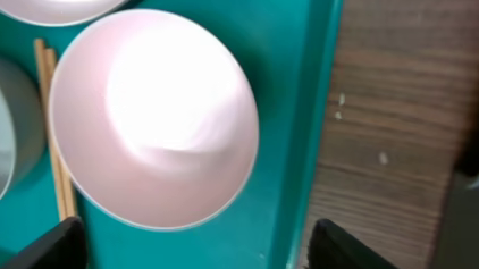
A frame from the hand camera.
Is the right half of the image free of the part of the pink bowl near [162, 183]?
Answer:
Yes.
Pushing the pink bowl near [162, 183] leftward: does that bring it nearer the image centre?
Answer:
No.
